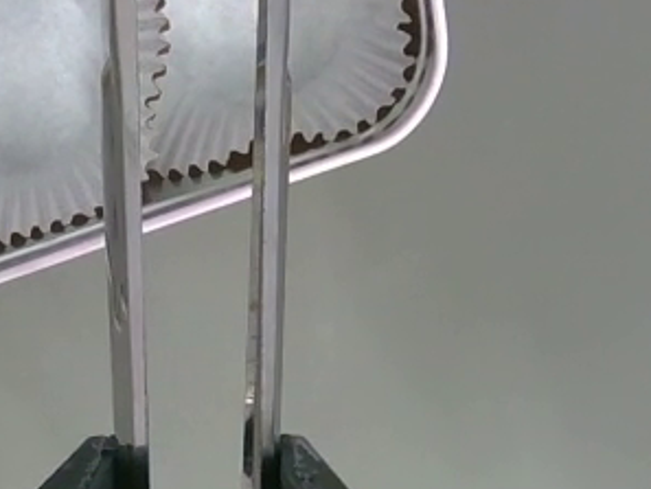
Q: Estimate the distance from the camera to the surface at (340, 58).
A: 199 mm
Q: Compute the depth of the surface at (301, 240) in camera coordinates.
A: 249 mm
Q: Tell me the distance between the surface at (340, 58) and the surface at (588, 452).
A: 192 mm
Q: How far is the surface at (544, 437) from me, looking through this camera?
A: 310 mm
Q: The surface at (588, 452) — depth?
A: 320 mm
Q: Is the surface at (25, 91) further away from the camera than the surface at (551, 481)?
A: Nope
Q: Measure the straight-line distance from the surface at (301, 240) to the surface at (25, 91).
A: 88 mm
